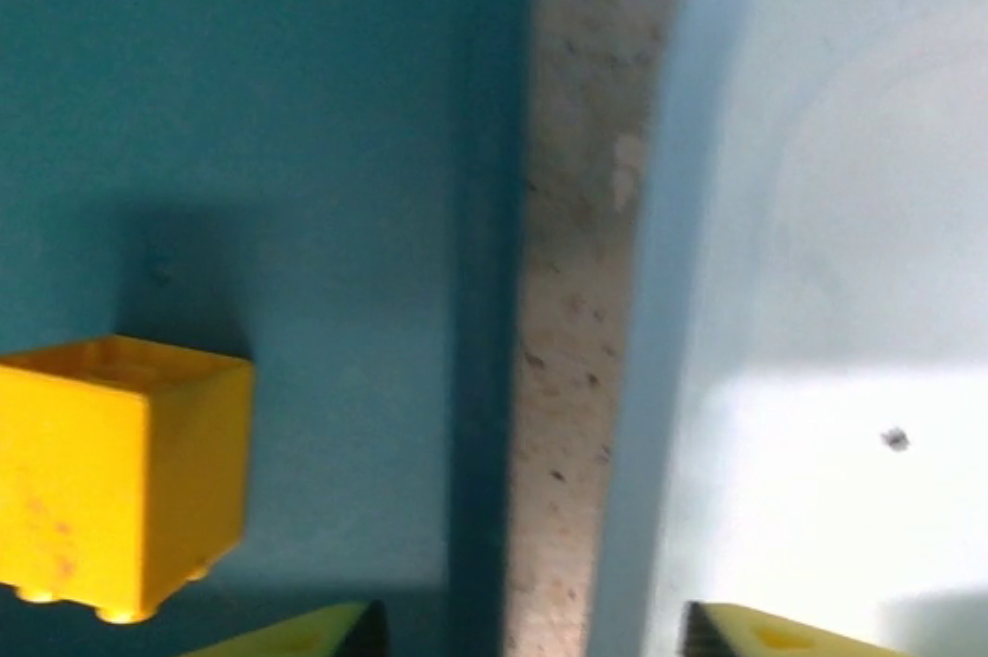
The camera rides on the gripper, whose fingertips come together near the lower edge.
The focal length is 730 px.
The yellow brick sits 7.4 centimeters from the gripper's fingertips.
